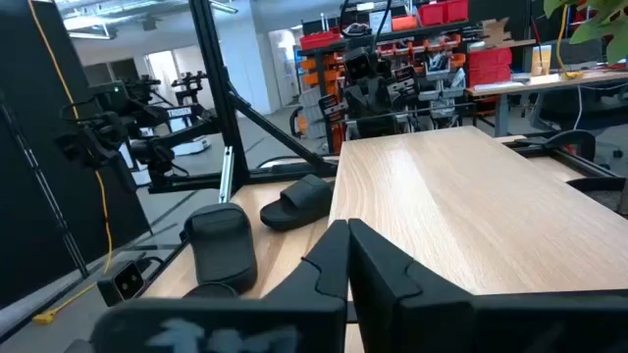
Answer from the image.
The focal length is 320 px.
range offset point (130, 15) behind point (398, 57): 1.94 meters
range offset point (46, 112) behind point (264, 292): 1.30 meters
estimated depth of point (496, 86): 2.01 meters
point (474, 33) depth (from camera): 2.02 meters
camera-to-point (444, 115) distance: 2.12 meters
Distance (point (130, 15), point (398, 57)): 3.74 meters
